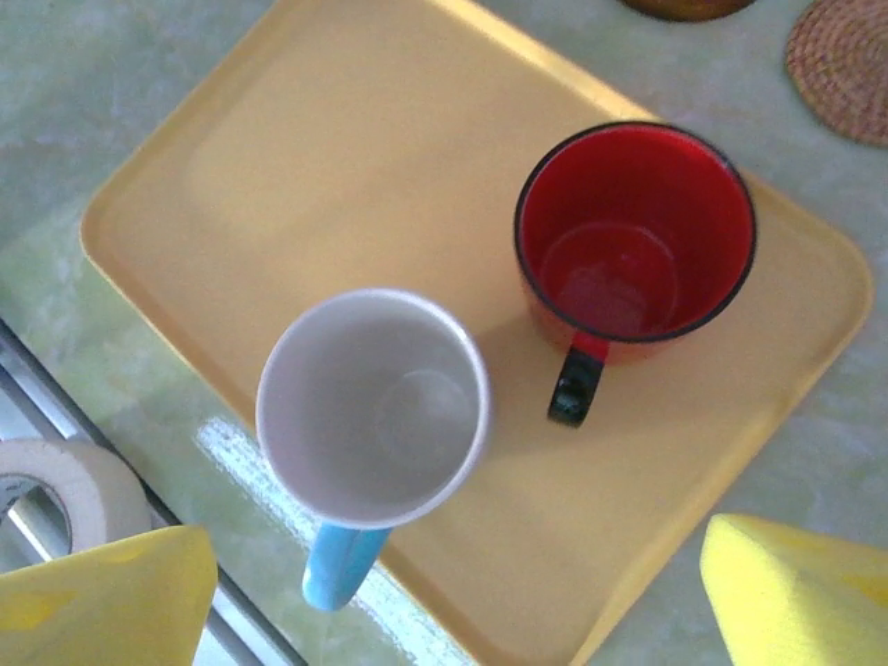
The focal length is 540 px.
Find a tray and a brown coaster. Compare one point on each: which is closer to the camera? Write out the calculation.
Tray: at (358, 149), depth ≈ 32.5 cm
Brown coaster: at (837, 49), depth ≈ 28.8 cm
Compare the depths: 28.8 < 32.5
Closer: brown coaster
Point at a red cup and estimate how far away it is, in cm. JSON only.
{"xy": [636, 215], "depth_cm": 27.0}
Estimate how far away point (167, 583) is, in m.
0.080
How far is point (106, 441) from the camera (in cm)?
31.7
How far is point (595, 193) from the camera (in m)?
0.255
